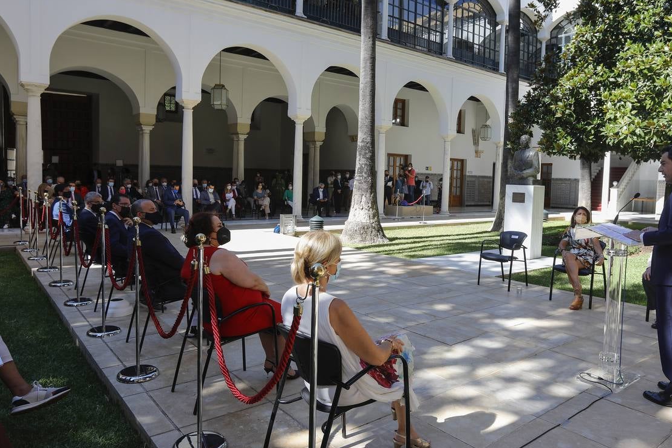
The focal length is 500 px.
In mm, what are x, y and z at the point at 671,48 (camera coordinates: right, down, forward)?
(5966, -3126, 8513)

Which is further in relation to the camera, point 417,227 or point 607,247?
point 417,227

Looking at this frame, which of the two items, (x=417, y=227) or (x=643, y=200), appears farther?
(x=643, y=200)

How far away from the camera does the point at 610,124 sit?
928 cm

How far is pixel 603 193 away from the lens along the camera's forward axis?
2243 cm

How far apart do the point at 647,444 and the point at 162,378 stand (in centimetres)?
335

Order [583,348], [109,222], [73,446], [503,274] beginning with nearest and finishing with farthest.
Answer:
[73,446]
[583,348]
[109,222]
[503,274]

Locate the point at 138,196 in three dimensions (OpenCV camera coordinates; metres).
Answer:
(-5.45, -0.77, 14.10)

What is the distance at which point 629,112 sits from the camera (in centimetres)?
898

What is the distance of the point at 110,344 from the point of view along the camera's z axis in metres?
4.65

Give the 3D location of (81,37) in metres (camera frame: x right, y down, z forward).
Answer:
(-7.27, -5.36, 14.55)

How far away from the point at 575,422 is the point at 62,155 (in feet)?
64.8

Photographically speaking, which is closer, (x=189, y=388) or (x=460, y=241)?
(x=189, y=388)

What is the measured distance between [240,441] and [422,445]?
3.53 feet

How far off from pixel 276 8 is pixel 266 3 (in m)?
0.38

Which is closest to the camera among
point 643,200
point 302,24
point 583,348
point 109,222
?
point 583,348

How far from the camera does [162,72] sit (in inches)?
634

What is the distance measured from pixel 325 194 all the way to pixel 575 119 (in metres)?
10.2

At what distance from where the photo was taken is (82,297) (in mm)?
6210

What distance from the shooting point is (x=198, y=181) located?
2042 centimetres

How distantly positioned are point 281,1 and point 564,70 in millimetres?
8882

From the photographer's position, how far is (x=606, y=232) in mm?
3698

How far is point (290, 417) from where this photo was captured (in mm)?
3282
